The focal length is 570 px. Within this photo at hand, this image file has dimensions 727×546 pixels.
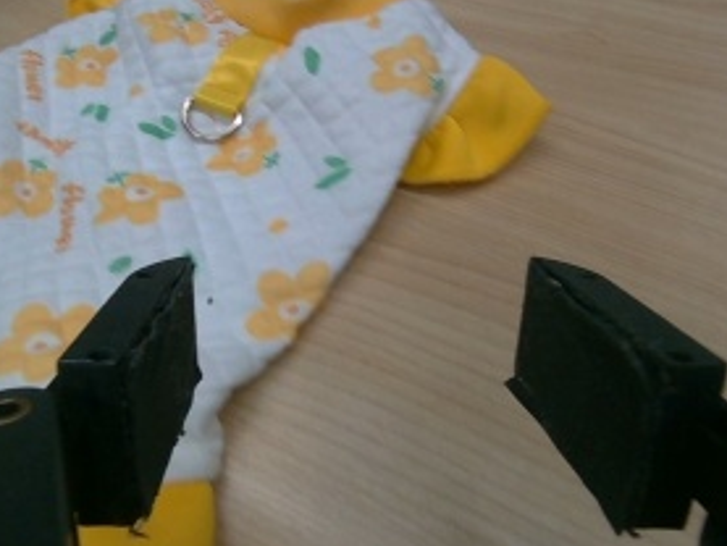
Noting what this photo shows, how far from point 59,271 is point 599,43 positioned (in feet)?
0.825

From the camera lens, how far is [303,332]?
17.2 centimetres

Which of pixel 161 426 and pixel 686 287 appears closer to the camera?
pixel 161 426

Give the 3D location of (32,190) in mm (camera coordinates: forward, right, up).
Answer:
(193, -118, 30)

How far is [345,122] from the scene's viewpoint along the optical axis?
0.687 feet

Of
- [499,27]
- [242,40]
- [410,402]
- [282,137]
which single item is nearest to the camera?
[410,402]

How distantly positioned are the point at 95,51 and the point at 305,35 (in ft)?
0.316

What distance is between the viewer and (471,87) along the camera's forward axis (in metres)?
0.217

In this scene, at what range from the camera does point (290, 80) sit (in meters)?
0.223

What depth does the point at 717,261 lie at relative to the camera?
192 mm

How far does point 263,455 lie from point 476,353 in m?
0.067

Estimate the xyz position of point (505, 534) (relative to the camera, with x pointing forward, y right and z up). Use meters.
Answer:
(0.139, 0.033, -0.061)

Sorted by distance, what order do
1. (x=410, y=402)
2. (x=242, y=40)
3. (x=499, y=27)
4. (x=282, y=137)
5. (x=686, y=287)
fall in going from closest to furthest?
(x=410, y=402), (x=686, y=287), (x=282, y=137), (x=242, y=40), (x=499, y=27)

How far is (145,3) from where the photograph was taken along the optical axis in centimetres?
25.0

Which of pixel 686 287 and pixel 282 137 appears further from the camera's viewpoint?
pixel 282 137

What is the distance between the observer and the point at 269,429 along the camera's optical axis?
153 millimetres

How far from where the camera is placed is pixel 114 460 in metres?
0.067

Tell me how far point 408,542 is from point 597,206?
5.18 inches

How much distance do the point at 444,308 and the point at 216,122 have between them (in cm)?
11.5

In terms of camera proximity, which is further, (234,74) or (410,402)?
(234,74)

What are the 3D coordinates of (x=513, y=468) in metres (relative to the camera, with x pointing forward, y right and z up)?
(0.149, 0.037, -0.049)

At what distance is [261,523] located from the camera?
0.454 feet

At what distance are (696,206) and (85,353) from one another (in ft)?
0.677
